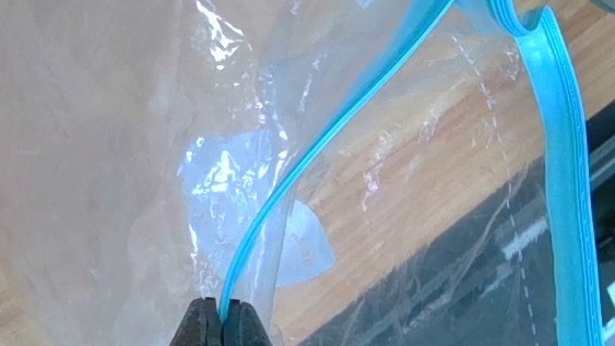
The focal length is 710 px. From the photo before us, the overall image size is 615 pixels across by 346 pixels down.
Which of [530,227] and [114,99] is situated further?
[530,227]

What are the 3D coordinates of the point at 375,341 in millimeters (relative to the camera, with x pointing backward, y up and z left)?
(-453, -108, -42)

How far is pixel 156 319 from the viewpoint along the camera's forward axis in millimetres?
372

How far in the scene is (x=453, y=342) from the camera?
49.0 cm

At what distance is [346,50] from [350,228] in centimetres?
10.4

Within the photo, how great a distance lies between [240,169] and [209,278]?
0.06m

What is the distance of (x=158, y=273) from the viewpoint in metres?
0.37

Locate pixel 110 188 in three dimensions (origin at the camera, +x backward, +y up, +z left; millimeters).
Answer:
(-350, -8, 100)

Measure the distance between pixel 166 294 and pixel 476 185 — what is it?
0.709ft

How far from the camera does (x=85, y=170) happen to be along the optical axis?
1.122ft

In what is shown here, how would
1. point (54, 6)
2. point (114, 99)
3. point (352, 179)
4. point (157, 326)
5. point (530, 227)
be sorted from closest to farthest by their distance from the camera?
point (54, 6)
point (114, 99)
point (157, 326)
point (352, 179)
point (530, 227)

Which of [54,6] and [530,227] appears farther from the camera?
[530,227]

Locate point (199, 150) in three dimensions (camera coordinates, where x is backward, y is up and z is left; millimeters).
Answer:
(-366, 12, 57)

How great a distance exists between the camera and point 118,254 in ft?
1.17

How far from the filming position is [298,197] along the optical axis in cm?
40.6

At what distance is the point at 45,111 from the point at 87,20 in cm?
4.8

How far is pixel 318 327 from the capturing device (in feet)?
1.41

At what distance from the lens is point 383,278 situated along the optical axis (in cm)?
44.8

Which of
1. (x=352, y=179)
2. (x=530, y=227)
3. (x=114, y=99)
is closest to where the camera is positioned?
(x=114, y=99)

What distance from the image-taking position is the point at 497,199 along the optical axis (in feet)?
1.59

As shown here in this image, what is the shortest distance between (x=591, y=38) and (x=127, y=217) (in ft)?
1.09

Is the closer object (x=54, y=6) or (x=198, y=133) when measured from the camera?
(x=54, y=6)

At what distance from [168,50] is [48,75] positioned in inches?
2.38
